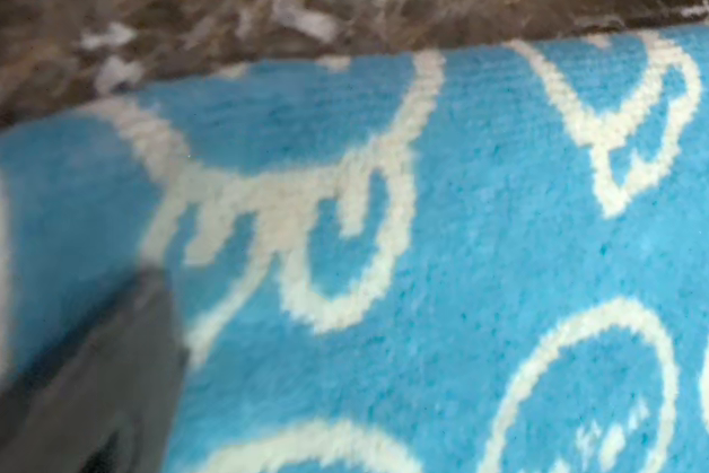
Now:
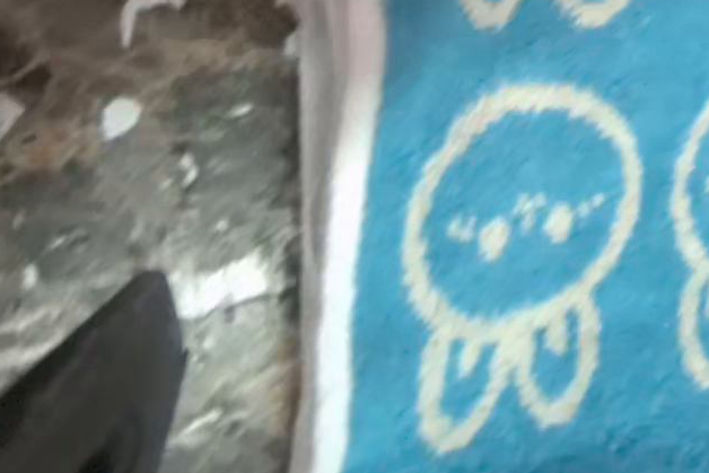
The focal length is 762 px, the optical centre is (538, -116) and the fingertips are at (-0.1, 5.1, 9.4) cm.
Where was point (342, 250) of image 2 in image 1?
out of view
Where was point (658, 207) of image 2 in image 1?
out of view
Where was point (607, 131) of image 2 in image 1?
[380, 466]
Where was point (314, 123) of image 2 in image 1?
out of view
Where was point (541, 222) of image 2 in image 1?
out of view
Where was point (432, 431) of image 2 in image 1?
out of view
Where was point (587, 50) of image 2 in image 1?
[335, 363]
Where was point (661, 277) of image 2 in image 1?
out of view
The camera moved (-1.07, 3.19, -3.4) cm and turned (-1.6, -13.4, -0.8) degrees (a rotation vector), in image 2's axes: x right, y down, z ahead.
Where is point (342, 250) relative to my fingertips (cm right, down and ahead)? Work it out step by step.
In image 1: out of view, so can't triangulate
Depth ≈ 12.7 cm
Right of the camera ≈ -3.3 cm
Down from the camera ≈ 5.7 cm
Offset = (right, down, depth) - fingertips = (-3.3, 5.7, 12.7) - (-0.1, 5.1, 9.4) = (-3.2, 0.6, 3.3) cm
Between the fingers? no
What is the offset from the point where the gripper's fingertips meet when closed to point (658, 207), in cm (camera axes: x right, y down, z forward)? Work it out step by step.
In image 1: out of view, so can't triangulate
Depth ≈ 15.9 cm
Right of the camera ≈ 2.5 cm
Down from the camera ≈ 6.3 cm
Offset = (right, down, depth) - fingertips = (2.5, 6.3, 15.9) - (-0.1, 5.1, 9.4) = (2.6, 1.2, 6.5) cm
Between the fingers? no
